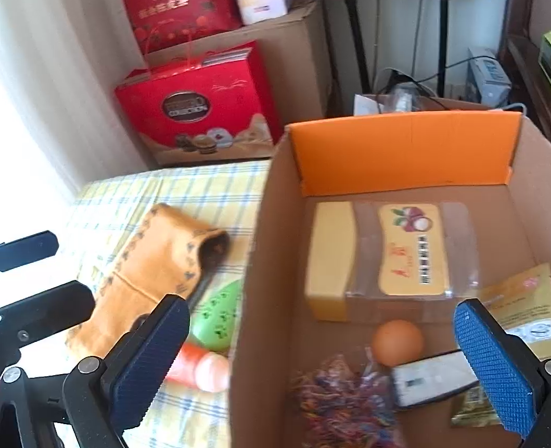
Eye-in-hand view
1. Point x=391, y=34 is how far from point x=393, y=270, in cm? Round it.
83 cm
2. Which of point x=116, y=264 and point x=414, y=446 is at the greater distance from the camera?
point x=116, y=264
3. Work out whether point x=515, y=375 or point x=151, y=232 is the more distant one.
point x=151, y=232
